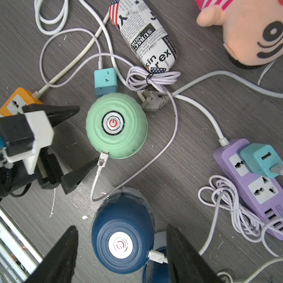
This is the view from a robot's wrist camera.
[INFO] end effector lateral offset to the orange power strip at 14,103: 0.22 m to the left.
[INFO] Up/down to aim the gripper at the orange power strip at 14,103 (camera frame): Up.
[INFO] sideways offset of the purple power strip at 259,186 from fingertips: 0.21 m to the right.
